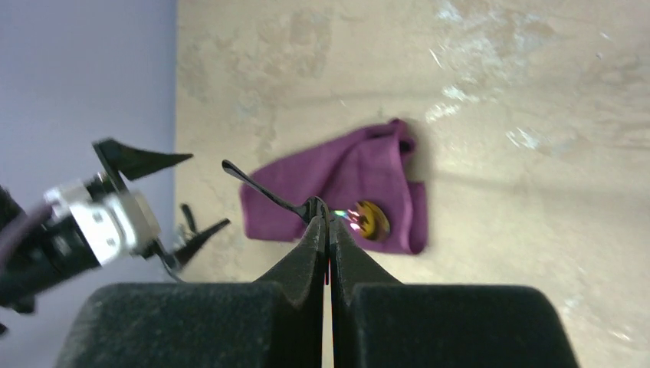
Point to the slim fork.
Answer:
[260,186]

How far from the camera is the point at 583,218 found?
9.64 inches

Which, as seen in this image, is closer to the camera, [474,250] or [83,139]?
[474,250]

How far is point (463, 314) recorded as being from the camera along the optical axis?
3.2cm

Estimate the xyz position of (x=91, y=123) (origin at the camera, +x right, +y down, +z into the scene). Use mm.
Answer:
(-432, -120, 594)

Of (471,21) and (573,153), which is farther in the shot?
(471,21)

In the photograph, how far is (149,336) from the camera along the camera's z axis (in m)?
0.031

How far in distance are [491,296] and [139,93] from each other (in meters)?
0.748

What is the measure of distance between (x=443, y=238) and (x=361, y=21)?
0.241 meters

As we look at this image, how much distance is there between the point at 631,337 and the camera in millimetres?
233

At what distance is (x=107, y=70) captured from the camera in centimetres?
59.5

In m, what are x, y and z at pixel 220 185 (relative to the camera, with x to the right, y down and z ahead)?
(-0.188, -0.006, 0.564)

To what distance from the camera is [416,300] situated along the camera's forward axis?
0.033 meters

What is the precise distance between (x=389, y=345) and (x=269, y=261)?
48.4 centimetres

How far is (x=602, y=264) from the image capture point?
240 mm

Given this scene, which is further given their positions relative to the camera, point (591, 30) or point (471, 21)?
point (471, 21)

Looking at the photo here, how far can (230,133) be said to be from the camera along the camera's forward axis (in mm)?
533

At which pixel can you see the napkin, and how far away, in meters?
[352,173], 0.355 meters

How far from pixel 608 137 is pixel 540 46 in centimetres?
8.4
